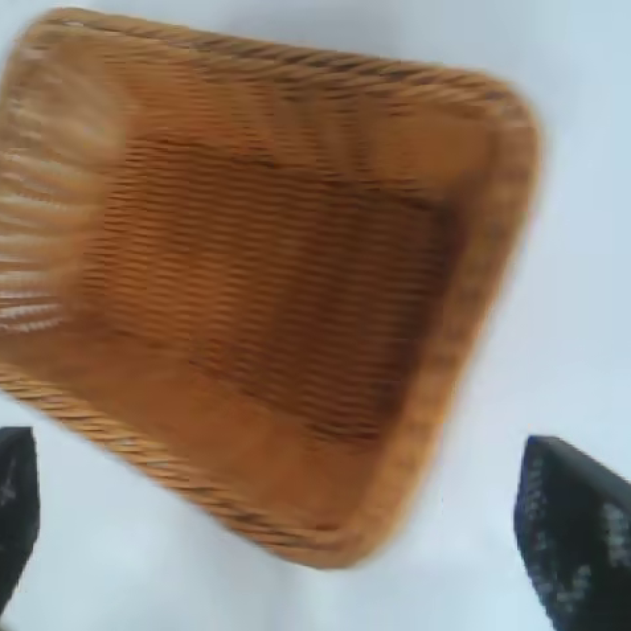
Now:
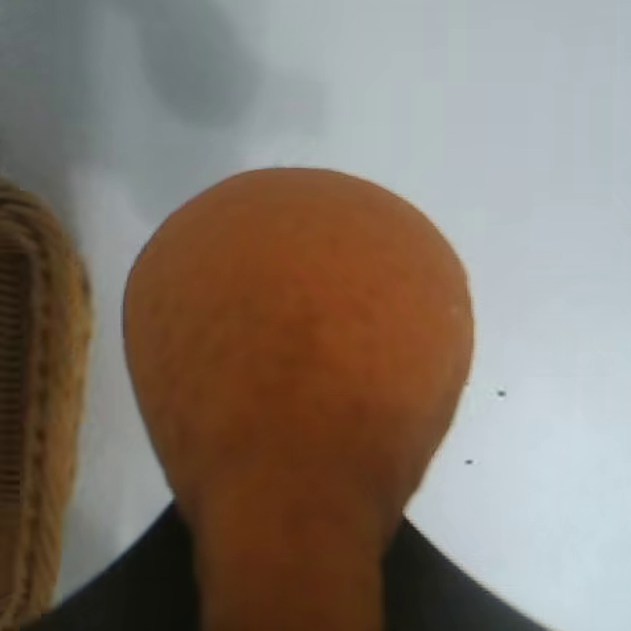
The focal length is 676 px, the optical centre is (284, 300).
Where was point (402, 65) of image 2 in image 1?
out of view
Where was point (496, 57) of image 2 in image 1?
out of view
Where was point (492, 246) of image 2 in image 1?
out of view
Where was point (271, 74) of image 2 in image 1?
out of view
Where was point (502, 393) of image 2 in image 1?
out of view
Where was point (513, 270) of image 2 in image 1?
out of view
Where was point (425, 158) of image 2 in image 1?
out of view
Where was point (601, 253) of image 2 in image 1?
out of view
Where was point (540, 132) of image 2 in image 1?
out of view
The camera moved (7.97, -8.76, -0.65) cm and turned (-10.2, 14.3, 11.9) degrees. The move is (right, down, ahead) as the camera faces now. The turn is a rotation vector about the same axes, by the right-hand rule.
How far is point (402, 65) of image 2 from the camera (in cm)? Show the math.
Match in image 1: out of view, so can't triangulate
Estimated depth ≈ 29.1 cm
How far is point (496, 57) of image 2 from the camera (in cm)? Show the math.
Match in image 1: out of view, so can't triangulate
Estimated depth ≈ 28.5 cm
